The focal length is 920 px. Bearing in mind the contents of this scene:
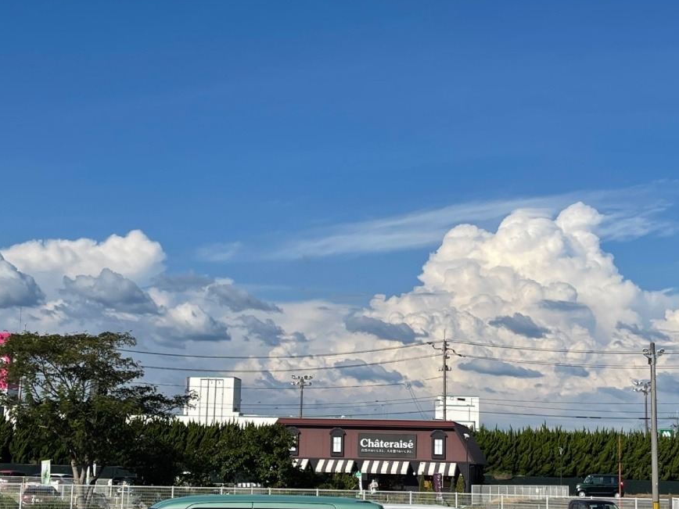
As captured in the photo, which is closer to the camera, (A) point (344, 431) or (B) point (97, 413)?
(B) point (97, 413)

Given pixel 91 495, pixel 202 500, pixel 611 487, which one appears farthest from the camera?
pixel 611 487

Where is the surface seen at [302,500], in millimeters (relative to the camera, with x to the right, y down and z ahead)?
(-613, 4054, 15253)

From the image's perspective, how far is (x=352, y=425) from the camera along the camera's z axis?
235 ft

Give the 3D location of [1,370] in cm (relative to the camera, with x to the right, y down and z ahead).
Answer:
(-1735, 594, 4736)

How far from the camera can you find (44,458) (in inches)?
3043

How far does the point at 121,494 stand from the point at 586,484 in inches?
1624

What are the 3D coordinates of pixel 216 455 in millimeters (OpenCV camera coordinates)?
(-6477, 10569, 48569)

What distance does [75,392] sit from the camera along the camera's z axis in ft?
150

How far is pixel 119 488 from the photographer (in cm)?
4268

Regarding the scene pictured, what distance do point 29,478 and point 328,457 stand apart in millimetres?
25280

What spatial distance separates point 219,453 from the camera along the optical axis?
48569 mm

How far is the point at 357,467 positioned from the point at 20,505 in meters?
34.3

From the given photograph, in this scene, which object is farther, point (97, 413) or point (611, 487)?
point (611, 487)

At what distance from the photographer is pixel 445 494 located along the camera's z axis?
49.2m

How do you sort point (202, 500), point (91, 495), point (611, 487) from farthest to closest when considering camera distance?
point (611, 487) > point (91, 495) > point (202, 500)

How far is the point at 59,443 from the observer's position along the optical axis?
51577 millimetres

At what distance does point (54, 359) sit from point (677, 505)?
33238mm

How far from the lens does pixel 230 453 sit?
4770cm

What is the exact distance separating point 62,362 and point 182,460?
8037mm

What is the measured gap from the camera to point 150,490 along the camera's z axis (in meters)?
43.0

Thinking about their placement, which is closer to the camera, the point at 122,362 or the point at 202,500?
the point at 202,500

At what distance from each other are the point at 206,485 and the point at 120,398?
634 cm
